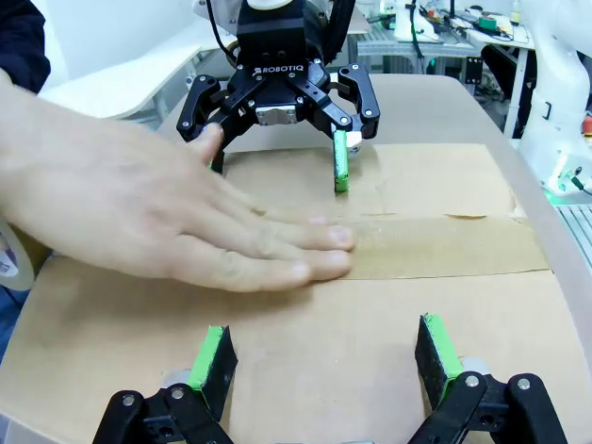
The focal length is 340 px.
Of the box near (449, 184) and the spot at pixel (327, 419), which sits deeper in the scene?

box near (449, 184)

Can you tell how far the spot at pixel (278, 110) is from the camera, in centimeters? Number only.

24.4

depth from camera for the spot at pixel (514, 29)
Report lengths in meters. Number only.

1.360

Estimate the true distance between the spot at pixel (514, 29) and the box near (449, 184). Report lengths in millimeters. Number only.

1849

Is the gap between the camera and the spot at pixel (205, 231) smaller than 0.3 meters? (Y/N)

Y

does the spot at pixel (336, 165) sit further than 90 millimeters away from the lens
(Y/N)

Y

